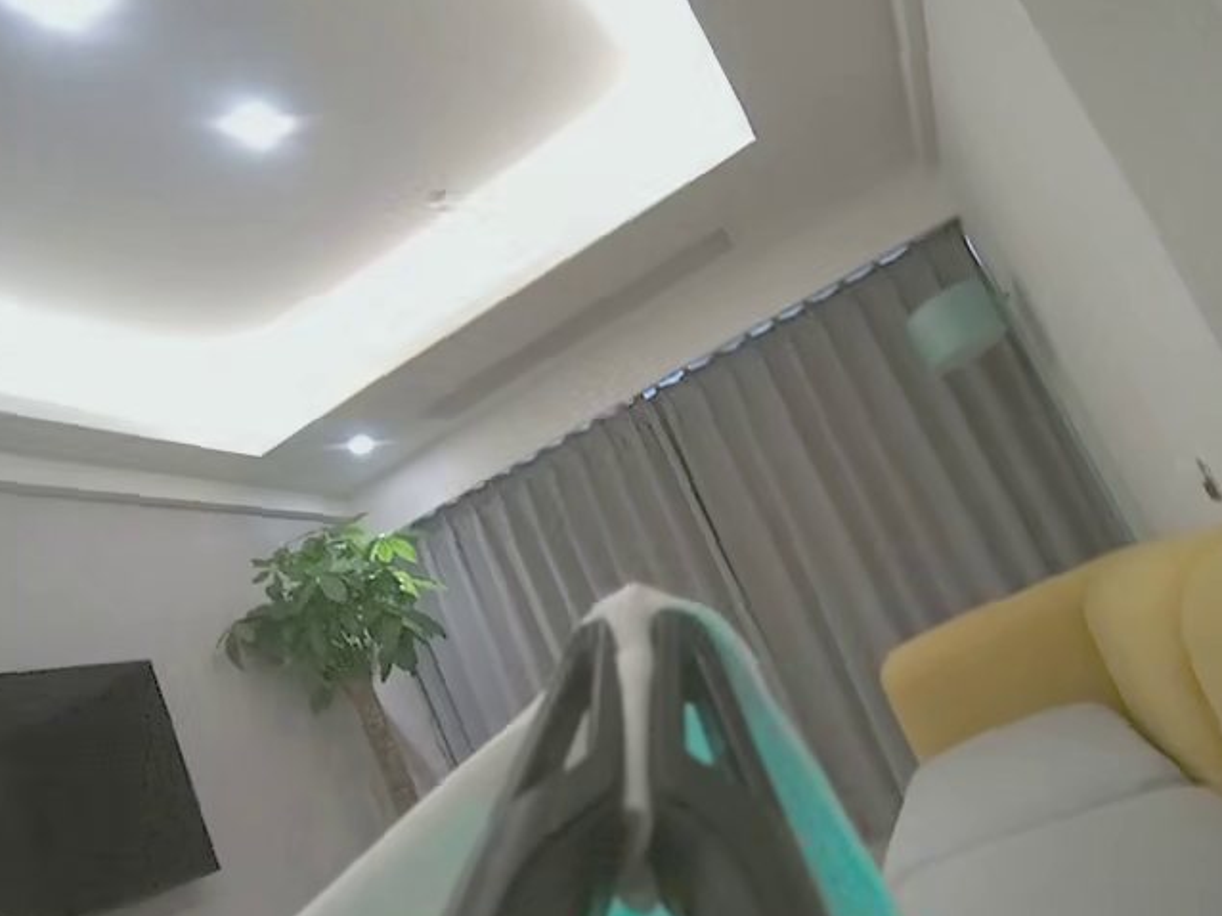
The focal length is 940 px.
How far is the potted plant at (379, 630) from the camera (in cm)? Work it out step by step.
Actual span ~ 67.1 cm
Opposite edges: (312, 706), (426, 579)
Span in the image = sqrt((426 - 312)**2 + (706 - 579)**2) = 171 px
Depth = focal length * actual span / span in the image = 940 * 67.1 / 171 = 368.9 cm
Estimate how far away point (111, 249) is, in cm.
268.7
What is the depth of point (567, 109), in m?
2.865
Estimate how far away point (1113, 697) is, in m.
2.630
